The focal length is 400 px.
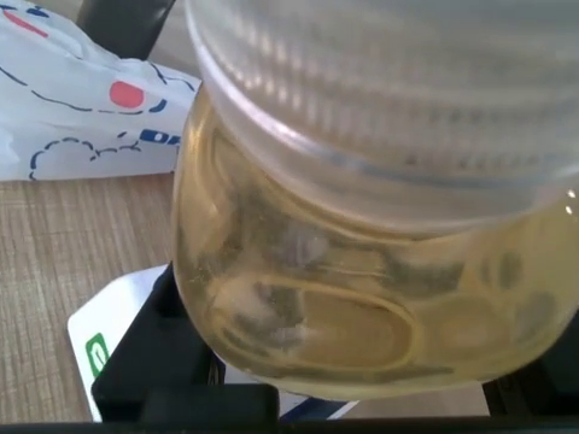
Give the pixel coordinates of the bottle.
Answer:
(378, 289)

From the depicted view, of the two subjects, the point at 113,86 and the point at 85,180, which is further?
the point at 85,180

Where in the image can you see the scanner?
(112, 344)

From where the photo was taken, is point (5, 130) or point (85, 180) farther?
point (85, 180)

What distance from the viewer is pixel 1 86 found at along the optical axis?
0.16m

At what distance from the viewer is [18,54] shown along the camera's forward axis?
14.8cm

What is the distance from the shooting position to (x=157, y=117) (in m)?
0.19

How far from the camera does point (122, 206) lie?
234mm

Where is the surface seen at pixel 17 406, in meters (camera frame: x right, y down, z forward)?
(-0.106, 0.074, 0.155)

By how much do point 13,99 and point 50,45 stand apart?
3.3 centimetres

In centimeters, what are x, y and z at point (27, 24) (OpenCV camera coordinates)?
(-9.6, -7.0, 14.4)

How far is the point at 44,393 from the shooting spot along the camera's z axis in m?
0.16

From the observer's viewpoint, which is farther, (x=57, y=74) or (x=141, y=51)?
(x=141, y=51)

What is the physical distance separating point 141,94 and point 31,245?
3.62 inches

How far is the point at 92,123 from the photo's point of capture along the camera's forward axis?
0.18 m

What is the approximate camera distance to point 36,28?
14.6 centimetres

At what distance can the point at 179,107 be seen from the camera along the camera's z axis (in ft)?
0.59

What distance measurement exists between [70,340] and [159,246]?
0.07 m

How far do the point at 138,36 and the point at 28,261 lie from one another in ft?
0.41
